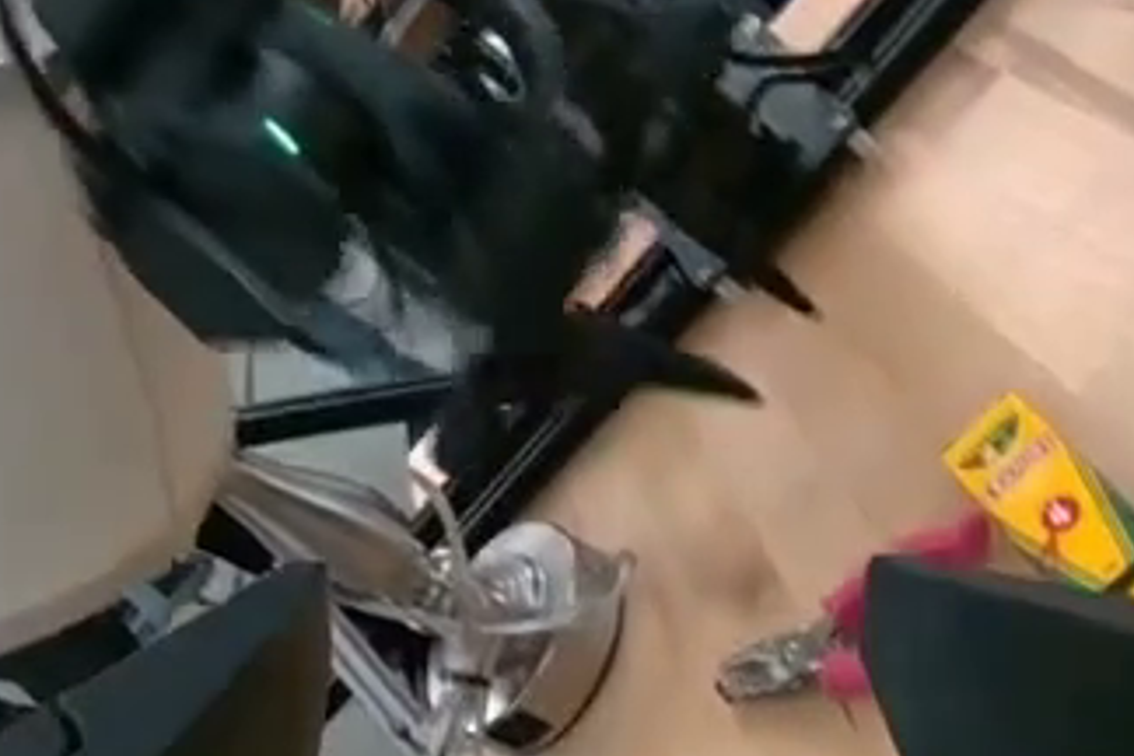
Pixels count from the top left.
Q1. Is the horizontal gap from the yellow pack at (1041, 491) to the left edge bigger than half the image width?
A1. yes

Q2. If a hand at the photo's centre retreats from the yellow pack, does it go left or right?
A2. left

